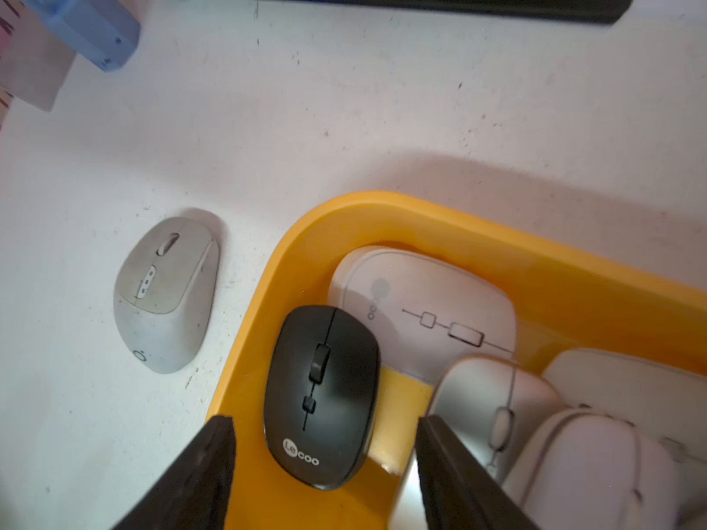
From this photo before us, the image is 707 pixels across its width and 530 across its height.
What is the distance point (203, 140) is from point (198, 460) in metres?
0.249

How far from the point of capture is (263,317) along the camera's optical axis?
14.7 centimetres

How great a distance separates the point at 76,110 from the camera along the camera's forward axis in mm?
297

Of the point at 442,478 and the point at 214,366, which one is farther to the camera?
the point at 214,366

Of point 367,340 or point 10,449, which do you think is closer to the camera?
point 367,340

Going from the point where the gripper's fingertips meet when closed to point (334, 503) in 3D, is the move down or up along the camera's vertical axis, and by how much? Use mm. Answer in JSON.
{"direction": "down", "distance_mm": 73}

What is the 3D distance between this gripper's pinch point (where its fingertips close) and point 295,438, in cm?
6.4

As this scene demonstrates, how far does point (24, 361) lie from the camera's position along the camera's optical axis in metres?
0.259

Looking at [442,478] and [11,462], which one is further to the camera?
[11,462]

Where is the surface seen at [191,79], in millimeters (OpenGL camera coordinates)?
(-151, 161, -264)

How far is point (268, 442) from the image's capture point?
0.504 ft

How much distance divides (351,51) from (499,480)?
0.263m

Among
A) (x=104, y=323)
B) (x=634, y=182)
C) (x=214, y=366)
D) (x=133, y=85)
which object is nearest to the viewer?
(x=634, y=182)

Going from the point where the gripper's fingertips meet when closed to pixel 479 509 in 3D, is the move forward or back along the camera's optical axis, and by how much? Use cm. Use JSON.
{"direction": "back", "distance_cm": 3.2}

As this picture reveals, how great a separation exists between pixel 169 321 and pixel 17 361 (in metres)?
0.211

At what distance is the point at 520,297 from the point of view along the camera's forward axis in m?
0.152

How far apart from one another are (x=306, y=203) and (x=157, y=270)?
0.115m

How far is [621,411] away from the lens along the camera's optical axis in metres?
0.134

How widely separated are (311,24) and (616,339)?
282 mm

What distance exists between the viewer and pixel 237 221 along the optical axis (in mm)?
229

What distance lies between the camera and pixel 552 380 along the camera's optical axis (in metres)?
0.145

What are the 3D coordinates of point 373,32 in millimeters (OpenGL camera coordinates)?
(14, 165, -227)

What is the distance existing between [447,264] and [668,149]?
0.135m

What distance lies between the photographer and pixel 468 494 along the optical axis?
66mm

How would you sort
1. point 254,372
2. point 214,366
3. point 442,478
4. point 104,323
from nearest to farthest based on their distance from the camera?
point 442,478
point 254,372
point 214,366
point 104,323

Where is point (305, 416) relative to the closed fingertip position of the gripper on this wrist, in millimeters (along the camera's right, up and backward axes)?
(-17, -20, -51)

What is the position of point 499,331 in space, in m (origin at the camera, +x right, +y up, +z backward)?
(0.070, -0.030, -0.152)
